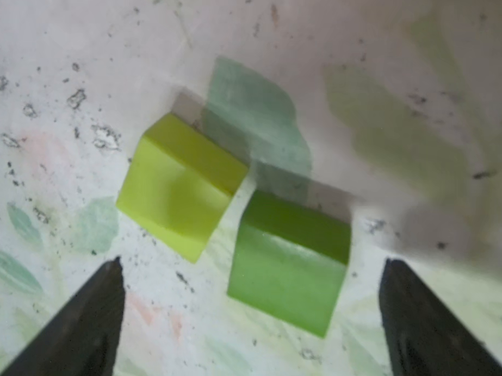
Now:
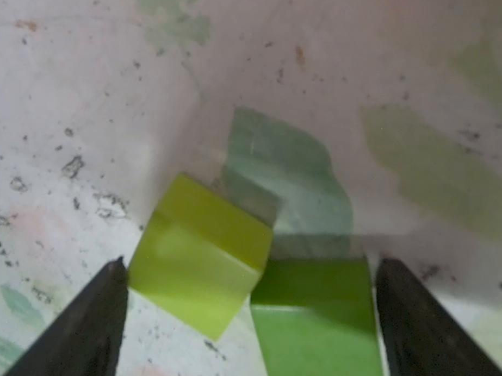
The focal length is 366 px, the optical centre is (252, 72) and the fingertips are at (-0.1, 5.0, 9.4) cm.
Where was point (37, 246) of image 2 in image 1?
[40, 169]
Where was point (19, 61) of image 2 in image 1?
out of view
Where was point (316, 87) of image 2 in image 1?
[287, 43]
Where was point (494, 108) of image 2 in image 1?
[440, 76]
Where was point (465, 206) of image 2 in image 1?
[410, 165]
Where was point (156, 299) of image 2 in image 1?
[141, 220]
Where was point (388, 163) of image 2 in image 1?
[345, 118]
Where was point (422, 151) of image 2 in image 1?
[375, 111]
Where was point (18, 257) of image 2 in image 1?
[24, 177]
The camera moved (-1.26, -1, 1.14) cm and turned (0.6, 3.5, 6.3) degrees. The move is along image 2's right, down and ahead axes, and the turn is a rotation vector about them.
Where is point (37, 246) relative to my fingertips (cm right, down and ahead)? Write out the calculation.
In image 1: (40, 169)
Lens distortion: small
With the camera's turn undone = (40, 169) rotated by (-0.6, -3.5, -6.3) degrees = (21, 202)
Shift in y = 202 - 246 = -44 px
Pixels from centre = 202 - 72 = 130 px
Depth = (focal length × move down - pixels from centre × move ahead) / shift = (366 × (-1) - 130 × 1.14) / (-44) = (-366 - 148.2) / (-44) = -514.2 / (-44) = 11.7 cm
Right of the camera ≈ -6.9 cm
Down from the camera ≈ 5.2 cm
From the fingertips = (right, down, depth) - fingertips = (-6.9, 5.2, 11.7) - (-0.1, 5.0, 9.4) = (-6.8, 0.2, 2.3) cm
Would closing now pinch that exact spot? no
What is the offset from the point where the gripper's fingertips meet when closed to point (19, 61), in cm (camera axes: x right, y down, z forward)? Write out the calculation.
In image 1: out of view, so can't triangulate
Depth by eye ≈ 10.3 cm
Right of the camera = (x - centre x) × depth / focal length = (19 - 252) × 10.3 / 366 = -6.6 cm
Down from the camera = (y - centre y) × depth / focal length = (61 - 72) × 10.3 / 366 = -0.3 cm
From the fingertips = (right, down, depth) - fingertips = (-6.6, -0.3, 10.3) - (-0.1, 5.0, 9.4) = (-6.5, -5.3, 0.9) cm
Would closing now pinch that exact spot? no
